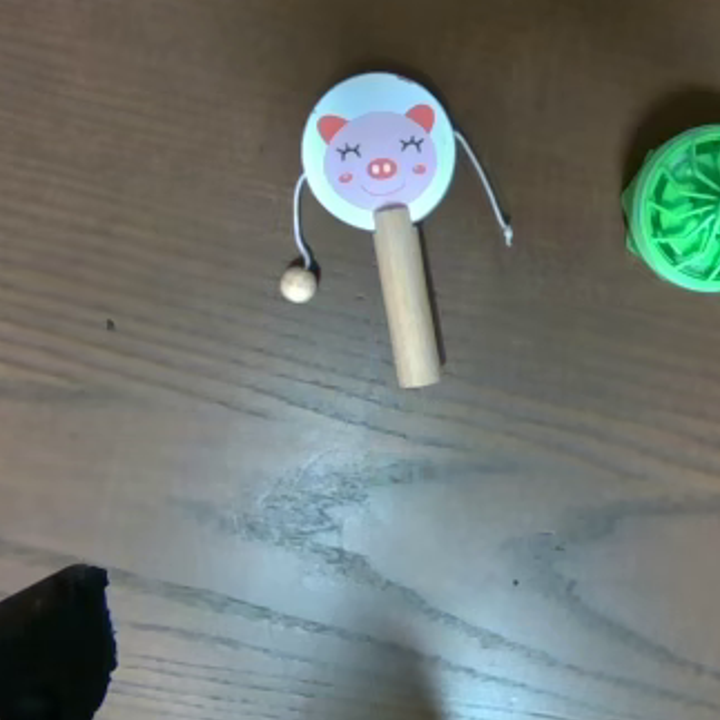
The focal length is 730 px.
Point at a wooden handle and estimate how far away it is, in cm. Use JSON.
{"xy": [400, 246], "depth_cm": 23.5}
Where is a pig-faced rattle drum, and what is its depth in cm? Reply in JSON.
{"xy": [380, 137], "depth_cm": 23.3}
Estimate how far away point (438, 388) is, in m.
0.257
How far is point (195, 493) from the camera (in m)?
0.261
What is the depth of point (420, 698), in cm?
27.7
